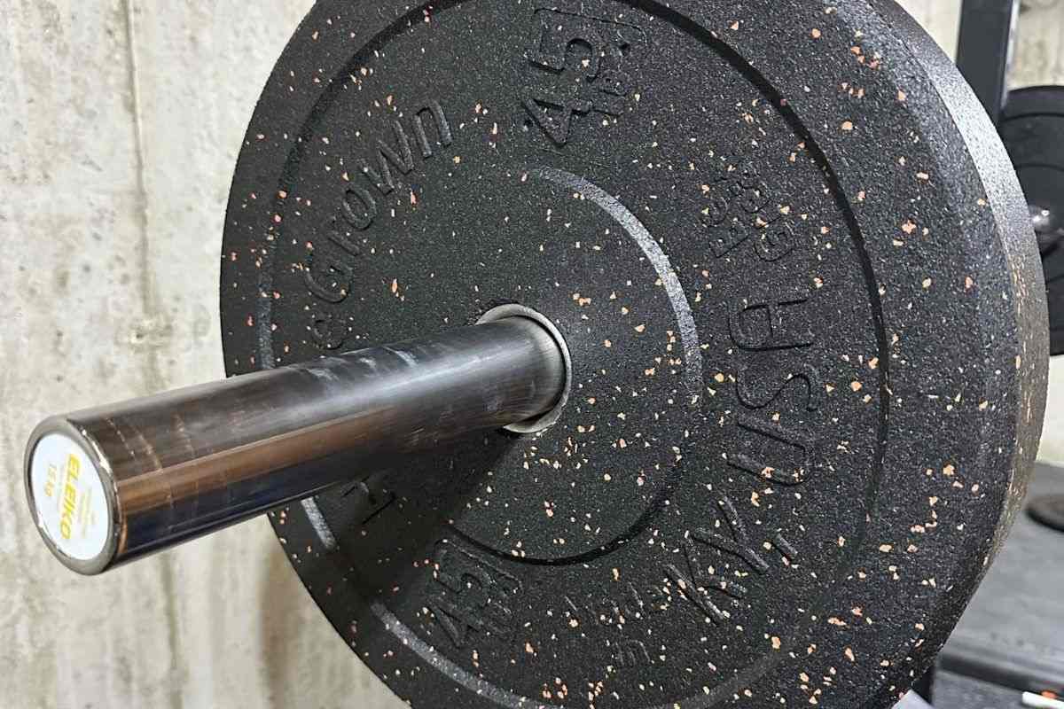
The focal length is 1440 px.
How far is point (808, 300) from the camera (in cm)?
51.3
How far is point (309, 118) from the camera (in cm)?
61.7
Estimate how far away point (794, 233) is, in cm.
51.2
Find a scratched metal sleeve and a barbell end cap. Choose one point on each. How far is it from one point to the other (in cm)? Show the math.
Scratched metal sleeve: pixel (293, 432), depth ≈ 48.1 cm
Barbell end cap: pixel (73, 495), depth ≈ 44.9 cm
Gap across the image ≈ 6.7 cm
Depth gap = 48.1 - 44.9 = 3.2 cm
Straight-line distance = √(gap across the image² + depth gap²) = √(6.7² + 3.2²) = 7.4 cm
